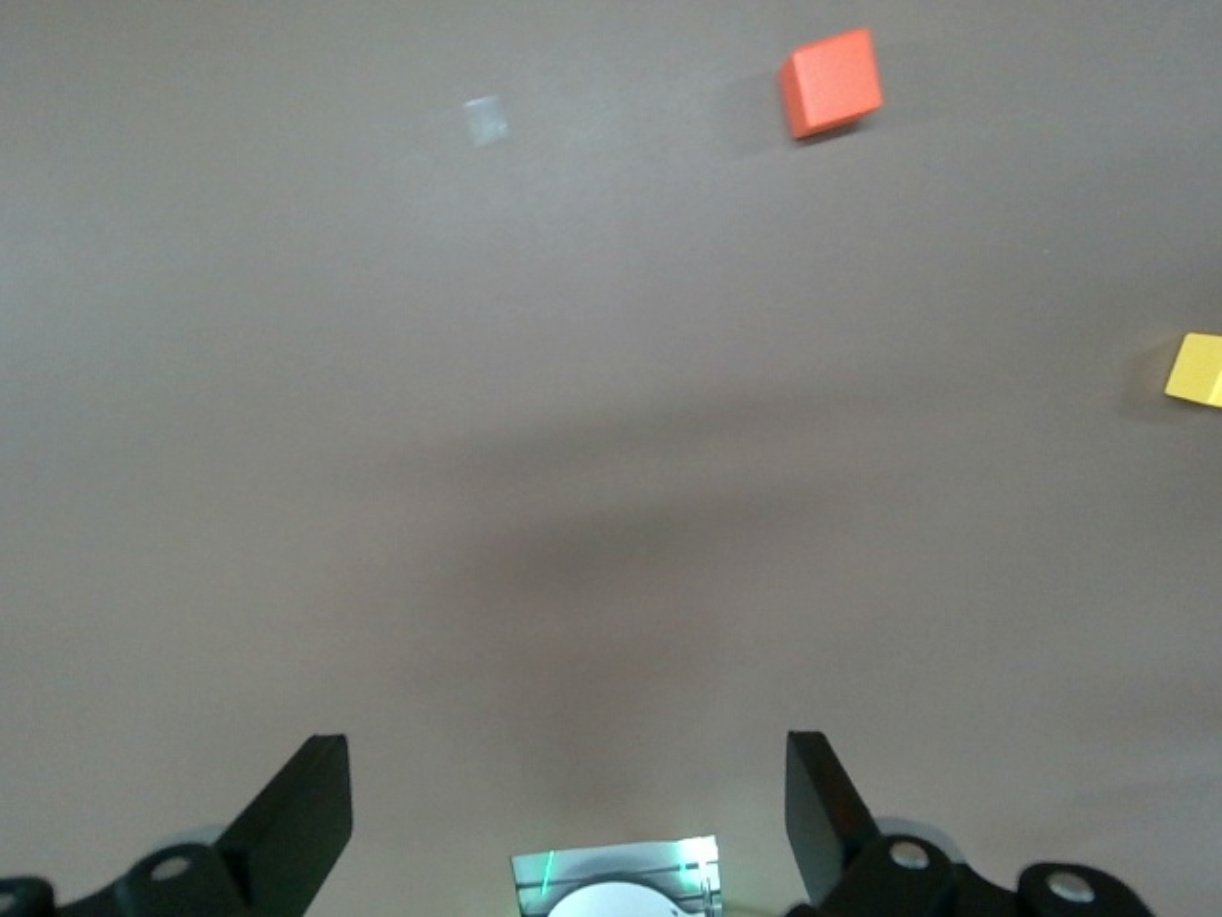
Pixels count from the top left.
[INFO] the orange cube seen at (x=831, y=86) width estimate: 2.6 in
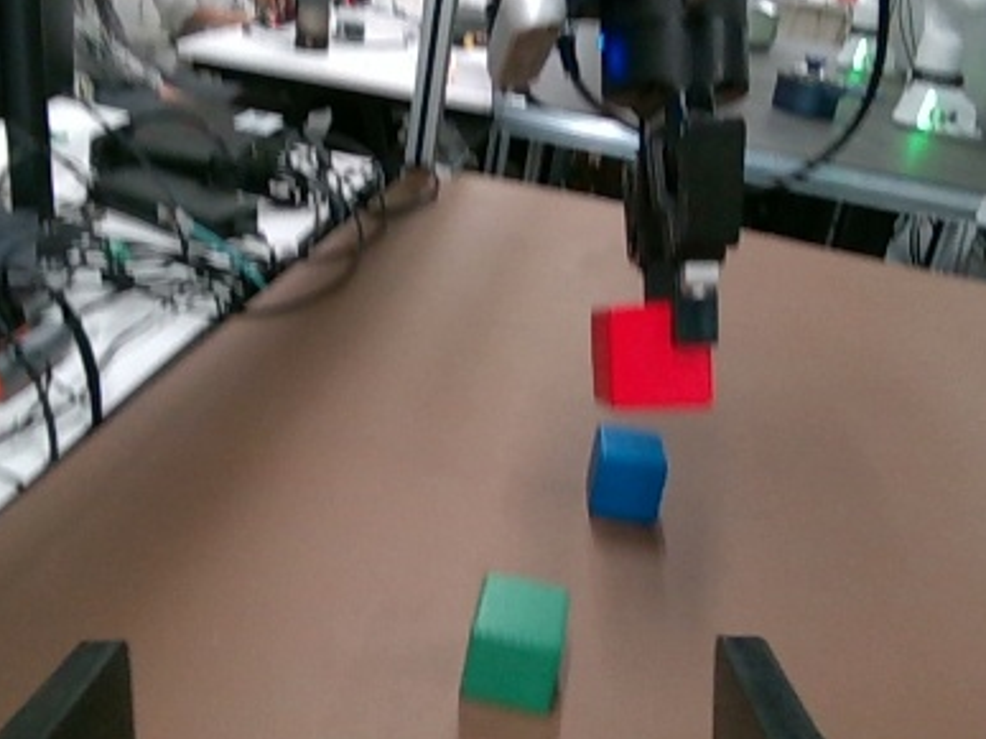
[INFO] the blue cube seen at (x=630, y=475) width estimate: 2.2 in
